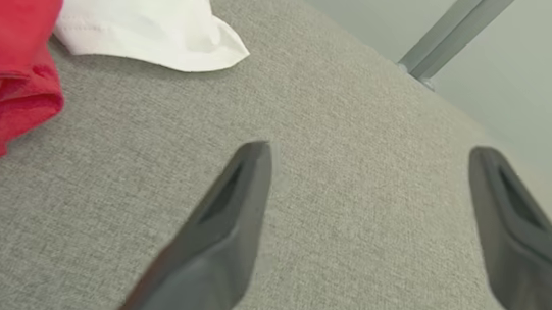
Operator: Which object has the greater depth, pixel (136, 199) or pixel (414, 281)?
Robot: pixel (414, 281)
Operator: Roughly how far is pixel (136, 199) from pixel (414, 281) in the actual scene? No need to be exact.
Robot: 149 mm
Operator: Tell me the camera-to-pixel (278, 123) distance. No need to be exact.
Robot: 274 mm
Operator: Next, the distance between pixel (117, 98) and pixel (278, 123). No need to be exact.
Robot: 84 mm
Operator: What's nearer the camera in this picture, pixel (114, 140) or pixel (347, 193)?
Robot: pixel (114, 140)
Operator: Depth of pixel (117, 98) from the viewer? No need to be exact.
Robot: 227 mm
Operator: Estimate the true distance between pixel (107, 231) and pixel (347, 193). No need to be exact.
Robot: 129 mm
